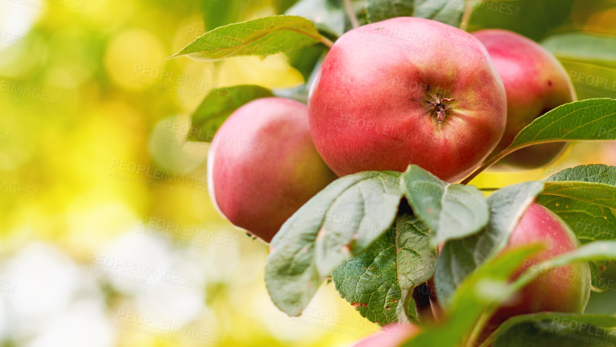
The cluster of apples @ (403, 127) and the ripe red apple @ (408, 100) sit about 0.4 inches from each other.
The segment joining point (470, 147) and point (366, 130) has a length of 1.4 inches.
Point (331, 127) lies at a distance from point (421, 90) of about 1.3 inches.
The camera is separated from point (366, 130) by 9.4 inches.
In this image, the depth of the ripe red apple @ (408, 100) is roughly 9.4 inches.
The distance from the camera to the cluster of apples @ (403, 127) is 9.4 inches.
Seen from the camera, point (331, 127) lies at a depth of 9.8 inches.
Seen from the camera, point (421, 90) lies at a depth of 9.5 inches.
